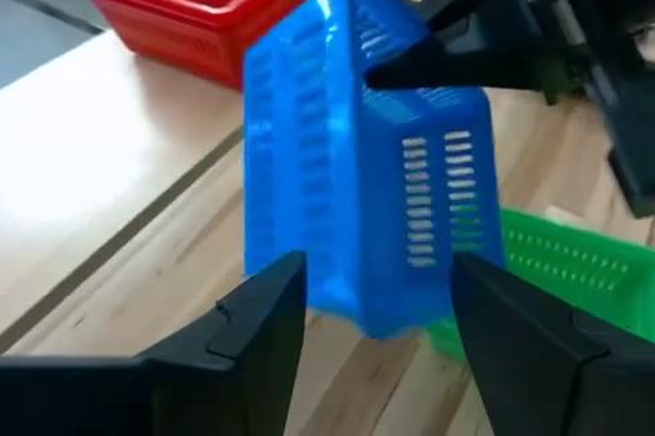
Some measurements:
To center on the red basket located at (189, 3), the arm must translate left.
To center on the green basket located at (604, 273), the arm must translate right.
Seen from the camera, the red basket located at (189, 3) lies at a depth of 28 cm.
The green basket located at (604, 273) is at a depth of 34 cm.
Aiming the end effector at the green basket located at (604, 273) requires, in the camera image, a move down.
